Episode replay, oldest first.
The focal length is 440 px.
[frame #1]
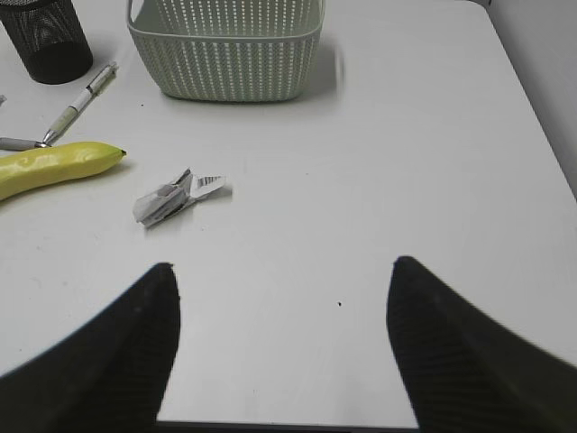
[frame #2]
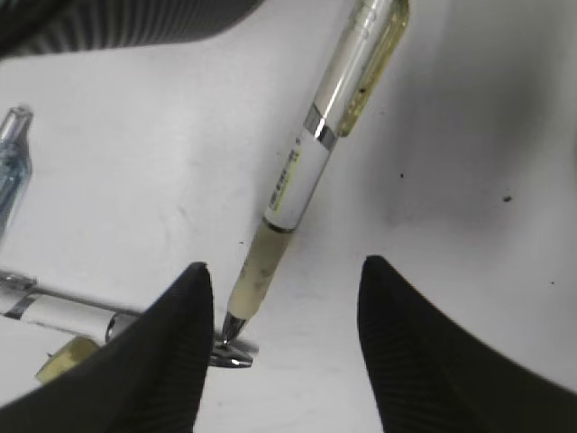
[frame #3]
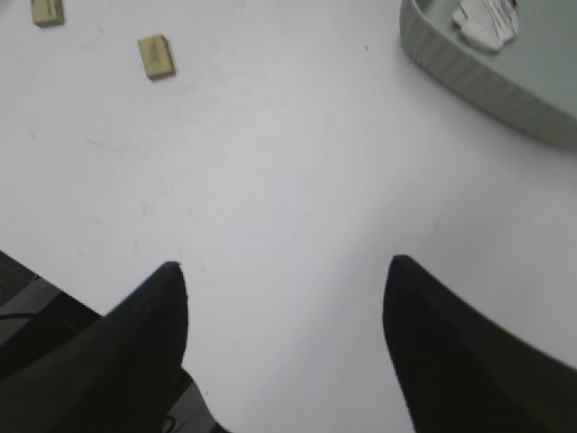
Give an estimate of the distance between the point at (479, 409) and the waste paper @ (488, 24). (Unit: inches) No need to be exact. 13 inches
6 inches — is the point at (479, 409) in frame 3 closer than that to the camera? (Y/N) Y
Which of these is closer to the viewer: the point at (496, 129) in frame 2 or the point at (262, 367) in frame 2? the point at (496, 129) in frame 2
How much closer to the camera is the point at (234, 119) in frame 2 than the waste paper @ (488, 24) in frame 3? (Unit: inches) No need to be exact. 8 inches
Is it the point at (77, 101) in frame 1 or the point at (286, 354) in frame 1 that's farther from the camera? the point at (77, 101) in frame 1
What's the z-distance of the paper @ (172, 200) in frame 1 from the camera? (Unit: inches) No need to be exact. 16 inches
